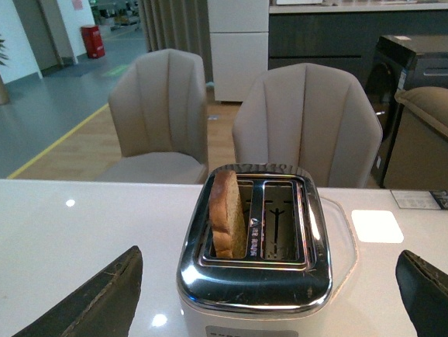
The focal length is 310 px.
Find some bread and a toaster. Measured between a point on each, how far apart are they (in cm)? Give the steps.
Bread: at (225, 203), depth ~ 33.0 cm
Toaster: at (253, 308), depth ~ 26.8 cm
Difference in the image plane ~ 9.3 cm
Depth difference = 33.0 - 26.8 = 6.2 cm
Distance = sqrt(difference in the image plane**2 + depth difference**2) = sqrt(9.3**2 + 6.2**2) = 11.2 cm
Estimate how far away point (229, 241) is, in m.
0.33
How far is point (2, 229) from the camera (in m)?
0.65
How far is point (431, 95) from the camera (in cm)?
152.1
